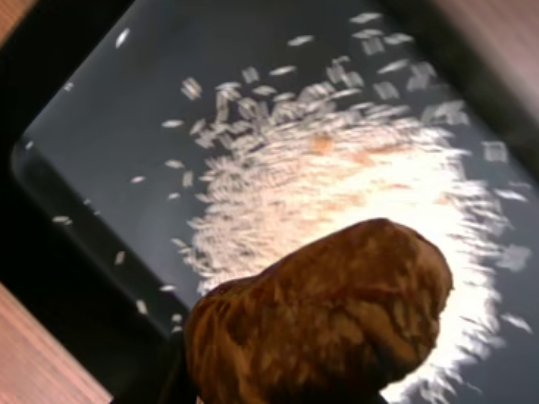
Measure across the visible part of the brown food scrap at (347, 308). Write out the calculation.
Physical span: about 4.5 cm
Edge pixels: (204, 400), (438, 250)
Span in pixels = sqrt((438 - 204)^2 + (400 - 250)^2) = 278 px
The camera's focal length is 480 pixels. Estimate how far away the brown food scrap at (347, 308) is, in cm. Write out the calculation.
Depth = focal length * physical span / span in pixels = 480 * 4.5 / 278 = 7.8 cm
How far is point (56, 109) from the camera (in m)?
0.210
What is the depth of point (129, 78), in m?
0.200
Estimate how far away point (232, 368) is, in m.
0.074
